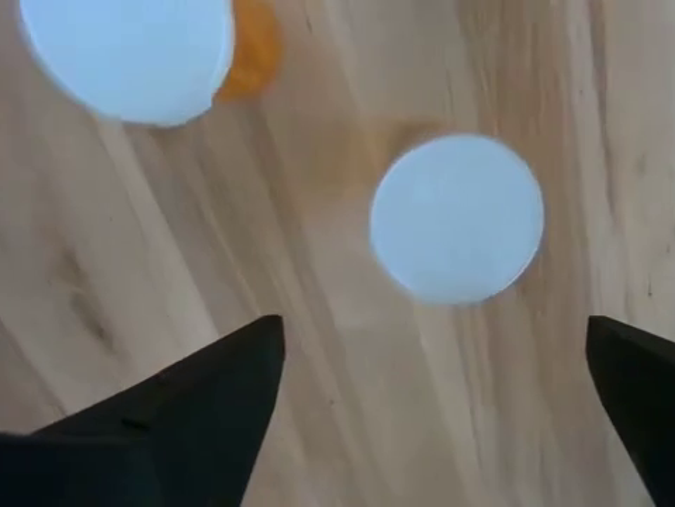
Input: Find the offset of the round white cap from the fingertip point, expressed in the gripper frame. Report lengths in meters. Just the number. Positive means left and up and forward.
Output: (-0.005, 0.024, 0.014)
